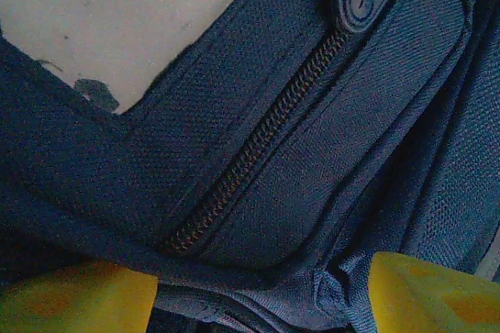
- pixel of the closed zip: (256,149)
